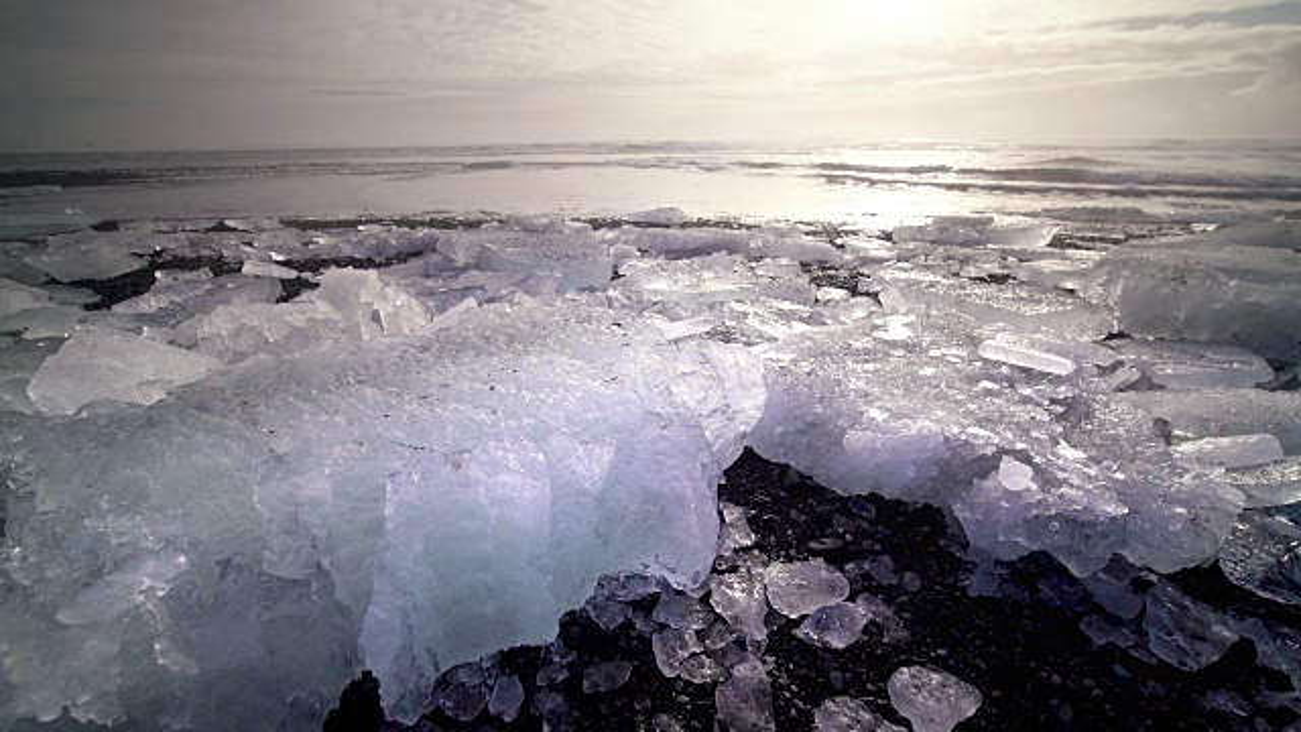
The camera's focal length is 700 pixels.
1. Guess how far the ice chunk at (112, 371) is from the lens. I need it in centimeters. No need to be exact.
199cm
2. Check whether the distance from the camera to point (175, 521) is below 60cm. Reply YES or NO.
NO
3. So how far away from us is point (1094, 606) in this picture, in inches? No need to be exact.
66in
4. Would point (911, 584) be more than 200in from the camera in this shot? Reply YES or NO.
NO
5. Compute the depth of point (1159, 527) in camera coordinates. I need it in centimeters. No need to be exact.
172cm
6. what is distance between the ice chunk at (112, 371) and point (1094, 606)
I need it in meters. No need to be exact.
2.66m
